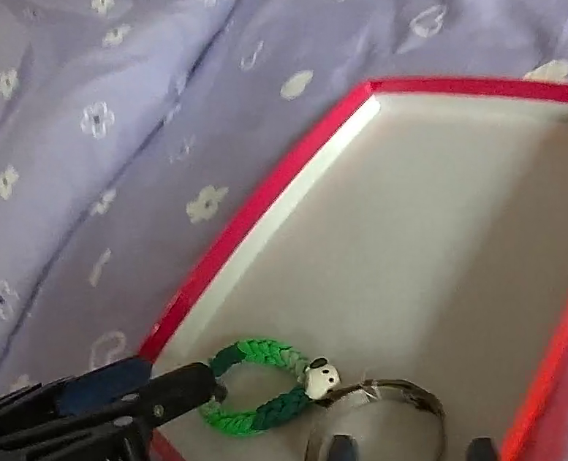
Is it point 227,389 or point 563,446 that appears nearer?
point 563,446

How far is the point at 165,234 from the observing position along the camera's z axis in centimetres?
39.3

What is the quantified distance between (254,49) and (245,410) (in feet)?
1.527

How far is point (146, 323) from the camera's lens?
1.048 feet

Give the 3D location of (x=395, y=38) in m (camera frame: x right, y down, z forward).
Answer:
(0.094, -0.190, 0.401)

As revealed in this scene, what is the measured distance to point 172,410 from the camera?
0.170m

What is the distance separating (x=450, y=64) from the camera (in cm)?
33.8

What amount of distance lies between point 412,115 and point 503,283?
175 mm

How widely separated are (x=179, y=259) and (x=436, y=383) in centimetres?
23.7

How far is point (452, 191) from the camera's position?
0.808 feet

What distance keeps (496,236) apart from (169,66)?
1.734ft

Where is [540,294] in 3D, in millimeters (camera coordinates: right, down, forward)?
(110, 25, 170)

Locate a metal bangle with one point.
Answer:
(398, 438)

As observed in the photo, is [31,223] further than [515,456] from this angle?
Yes

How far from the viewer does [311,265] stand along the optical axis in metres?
0.266

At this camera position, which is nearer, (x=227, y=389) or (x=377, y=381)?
(x=377, y=381)

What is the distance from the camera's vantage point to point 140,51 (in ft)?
1.871

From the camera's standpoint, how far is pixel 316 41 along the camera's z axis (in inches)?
18.64
